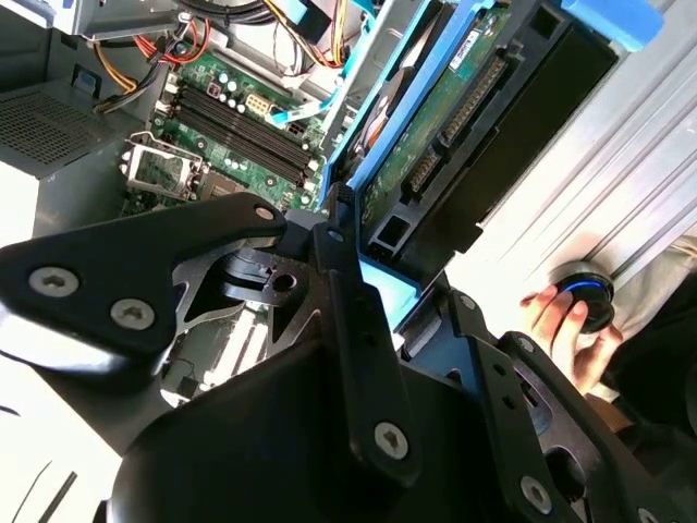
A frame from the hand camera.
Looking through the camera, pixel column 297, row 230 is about 12.4 centimetres away.
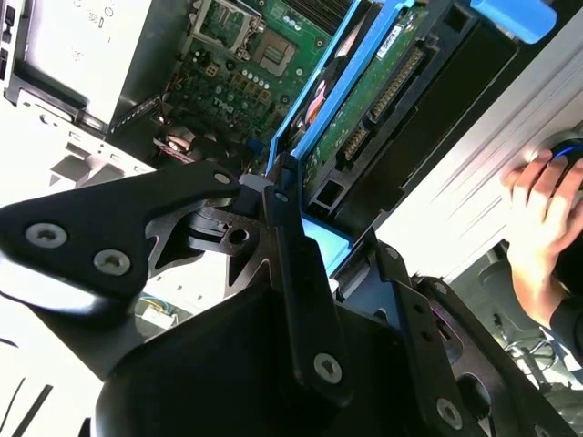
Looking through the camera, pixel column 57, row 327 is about 6.3 centimetres away.
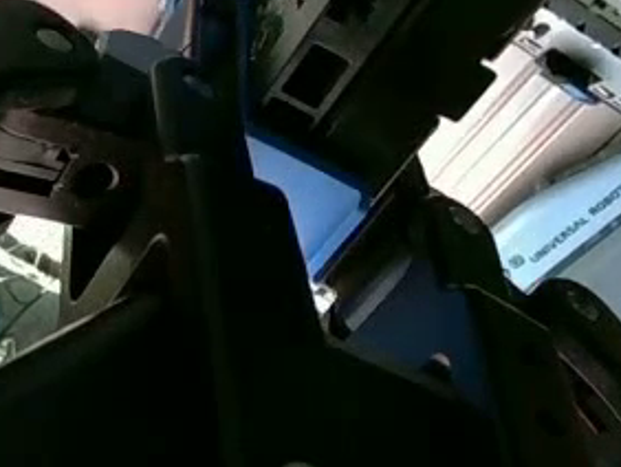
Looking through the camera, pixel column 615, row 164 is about 54.6 centimetres away.
